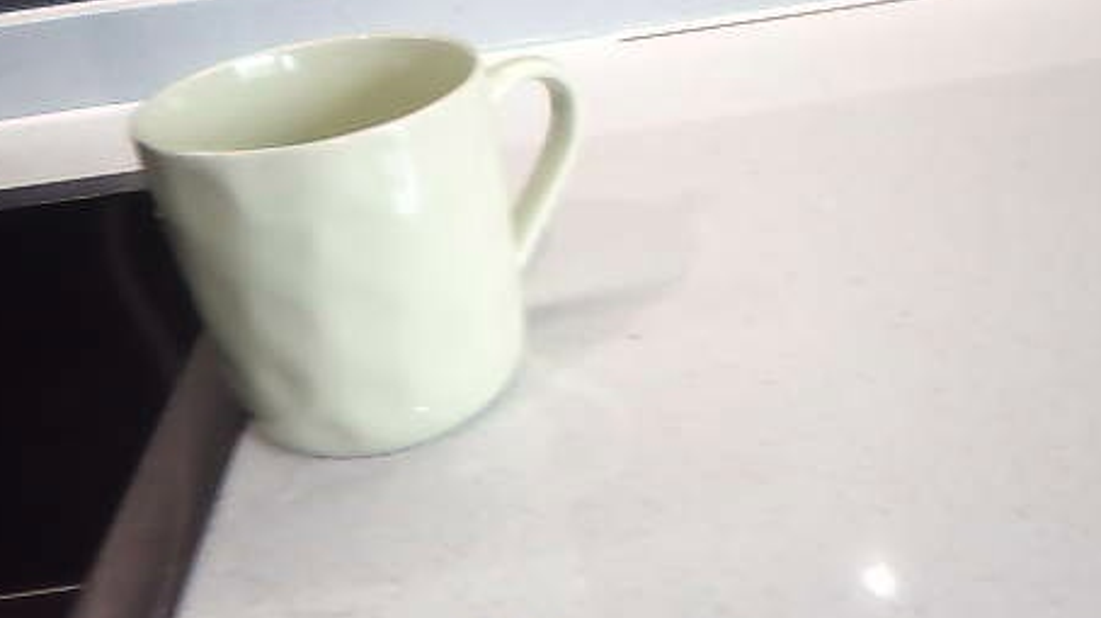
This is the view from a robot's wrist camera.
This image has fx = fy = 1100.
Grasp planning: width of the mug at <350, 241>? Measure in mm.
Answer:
Somewhere near 115 mm.
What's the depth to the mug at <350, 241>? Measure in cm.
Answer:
It's roughly 26.1 cm from the lens.
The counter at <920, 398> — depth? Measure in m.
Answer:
About 0.288 m.
